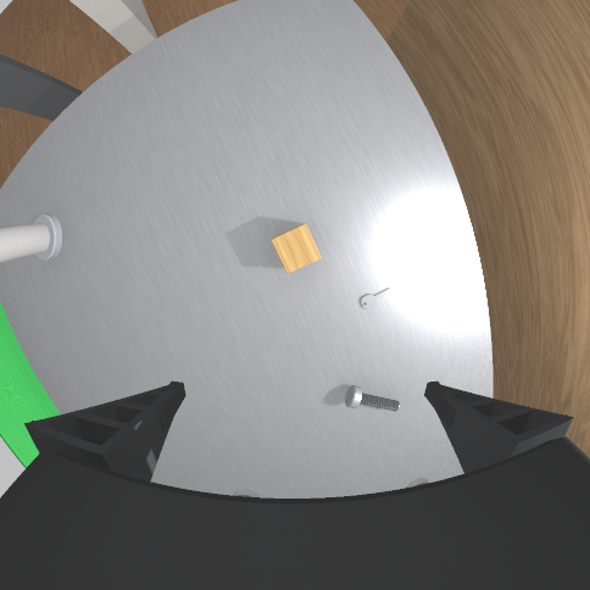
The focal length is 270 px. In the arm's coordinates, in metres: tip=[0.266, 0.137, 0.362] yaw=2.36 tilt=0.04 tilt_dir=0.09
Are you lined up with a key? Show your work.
Key: at (373, 299)
Spot straight below the gripper: (298, 272)
Error right in the picture ~ 0.112 m
Error up in the picture ~ -0.036 m
Picture right, in the arm's axes = (cos(yaw), sin(yaw)) = (cos(2.36), sin(2.36)) = (-0.710, 0.704)
Picture up, in the arm's axes = (-sin(yaw), cos(yaw)) = (-0.704, -0.710)
Move = error right * picture right + error up * picture up = 0.112 * (-0.710, 0.704) + (-0.036) * (-0.704, -0.710) = (-0.054, 0.104) m
Target = tip + move = (0.266, 0.137) + (-0.054, 0.104) = (0.212, 0.241) m
Distance to move = sqrt((-0.054)**2 + 0.104**2) = 0.117 m
Lined up (within 0.02 m)? 0.117 >= 0.02, so no
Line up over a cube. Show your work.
Cube: at (295, 248)
Spot straight below the gripper: (298, 272)
Error right in the picture ~ -0.006 m
Error up in the picture ~ 0.038 m
Picture right, in the arm's axes = (cos(yaw), sin(yaw)) = (cos(2.36), sin(2.36)) = (-0.710, 0.704)
Picture up, in the arm's axes = (-sin(yaw), cos(yaw)) = (-0.704, -0.710)
Move = error right * picture right + error up * picture up = -0.006 * (-0.710, 0.704) + 0.038 * (-0.704, -0.710) = (-0.022, -0.031) m
Target = tip + move = (0.266, 0.137) + (-0.022, -0.031) = (0.244, 0.106) m
Distance to move = sqrt((-0.022)**2 + (-0.031)**2) = 0.038 m
Lined up to begin with (within 0.02 m)? 0.038 >= 0.02, so no
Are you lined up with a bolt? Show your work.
Bolt: at (357, 398)
Spot straight below the gripper: (298, 272)
Error right in the picture ~ 0.098 m
Error up in the picture ~ -0.188 m
Picture right, in the arm's axes = (cos(yaw), sin(yaw)) = (cos(2.36), sin(2.36)) = (-0.710, 0.704)
Picture up, in the arm's axes = (-sin(yaw), cos(yaw)) = (-0.704, -0.710)
Move = error right * picture right + error up * picture up = 0.098 * (-0.710, 0.704) + (-0.188) * (-0.704, -0.710) = (0.063, 0.202) m
Target = tip + move = (0.266, 0.137) + (0.063, 0.202) = (0.329, 0.339) m
Distance to move = sqrt(0.063**2 + 0.202**2) = 0.212 m
Lined up (within 0.02 m)? 0.212 >= 0.02, so no
